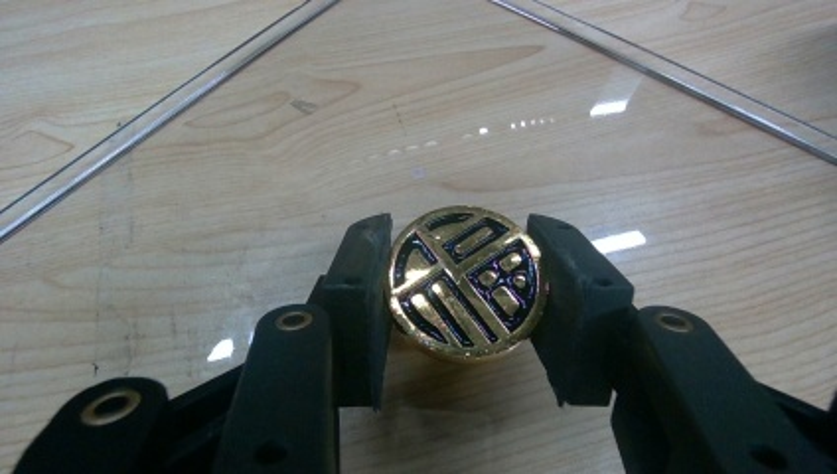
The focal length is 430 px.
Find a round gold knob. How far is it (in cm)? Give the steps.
Pixel: (464, 283)
Edges: (389, 282), (541, 282)
Span in the image = 541 − 389 = 152 px
True span ≈ 2.6 cm
Depth = focal length × true span ÷ span in the image = 430 × 2.6 ÷ 152 = 7.4 cm
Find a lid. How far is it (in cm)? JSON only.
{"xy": [299, 160], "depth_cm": 14.1}
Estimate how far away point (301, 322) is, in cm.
7.2
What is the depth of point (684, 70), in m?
0.160
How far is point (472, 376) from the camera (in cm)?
10.9
